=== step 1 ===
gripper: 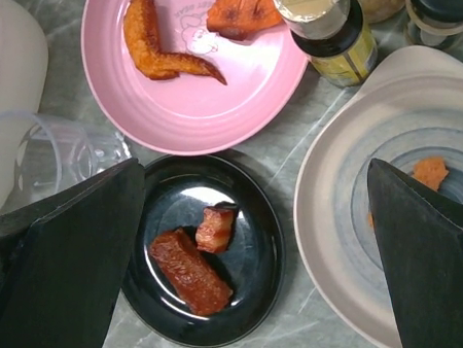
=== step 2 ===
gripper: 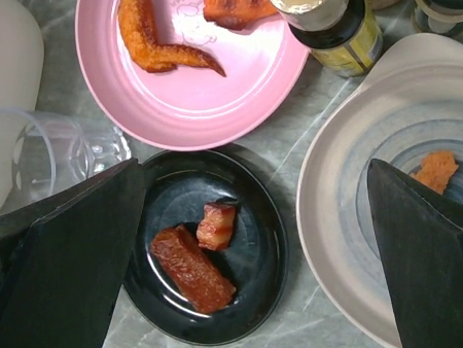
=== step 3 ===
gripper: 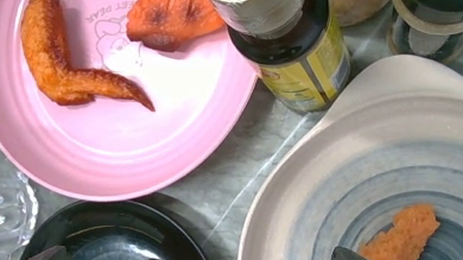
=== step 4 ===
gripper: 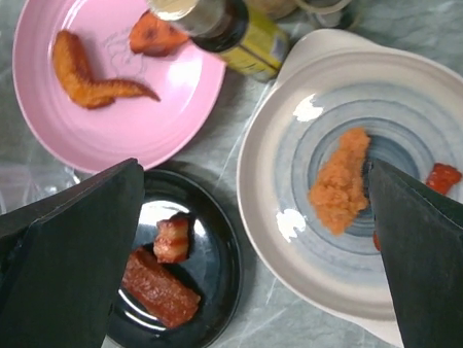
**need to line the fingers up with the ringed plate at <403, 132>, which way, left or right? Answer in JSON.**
{"value": "right"}

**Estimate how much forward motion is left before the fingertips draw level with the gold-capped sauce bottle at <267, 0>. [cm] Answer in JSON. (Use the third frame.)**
{"value_cm": 3.8}

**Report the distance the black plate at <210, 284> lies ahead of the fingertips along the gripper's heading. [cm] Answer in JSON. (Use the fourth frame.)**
{"value_cm": 2.1}

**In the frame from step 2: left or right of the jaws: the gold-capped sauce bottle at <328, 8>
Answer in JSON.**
{"value": "right"}

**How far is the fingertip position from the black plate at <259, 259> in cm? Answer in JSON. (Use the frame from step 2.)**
{"value_cm": 17.5}

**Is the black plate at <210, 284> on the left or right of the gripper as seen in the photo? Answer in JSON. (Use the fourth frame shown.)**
{"value": "left"}

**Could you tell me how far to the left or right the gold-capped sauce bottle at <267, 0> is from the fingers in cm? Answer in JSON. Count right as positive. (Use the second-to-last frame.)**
{"right_cm": 1.9}

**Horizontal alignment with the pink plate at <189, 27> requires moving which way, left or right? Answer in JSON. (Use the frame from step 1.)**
{"value": "left"}

